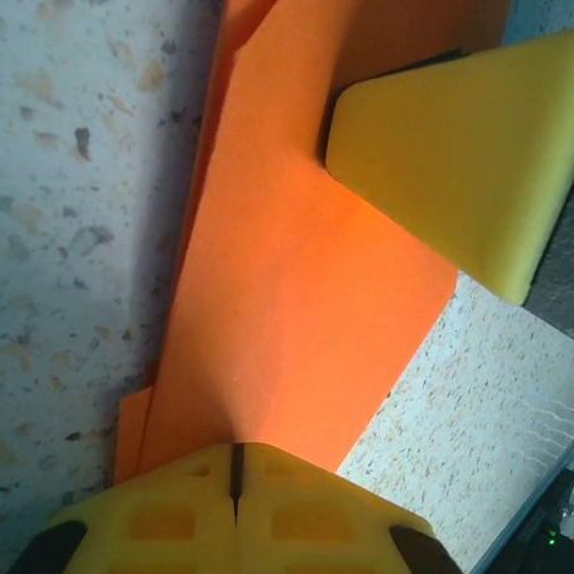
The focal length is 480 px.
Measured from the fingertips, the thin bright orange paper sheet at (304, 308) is 34 millimetres away.
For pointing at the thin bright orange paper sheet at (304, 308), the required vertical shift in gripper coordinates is up.
